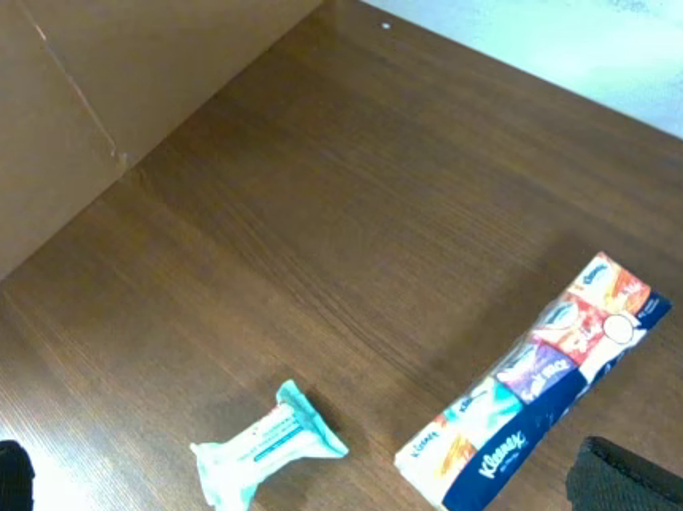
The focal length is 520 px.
### Someone named the side of the long tissue pack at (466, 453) that the teal wipes packet at (289, 435) is on and got it right. Which side did they name, right or left?
left

### Someone directly behind the camera, looking where it looks, wants to face the long tissue pack. Should they turn left or right?
right

